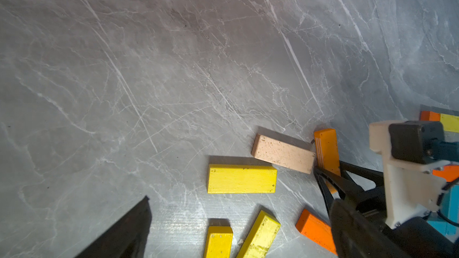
In the approach direction, what's the distance between the fingertips and the tan plank @ x=270, y=150? Use centimeters.
12.6 cm or so.
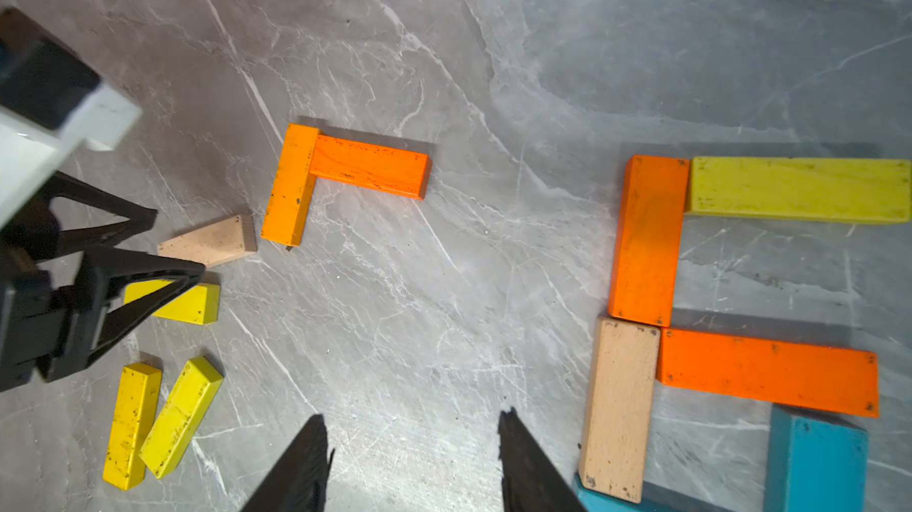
In the approach direction, what's the distance between the fingertips and the small orange block @ x=385, y=169? Use centimeters.
17.9 cm or so.
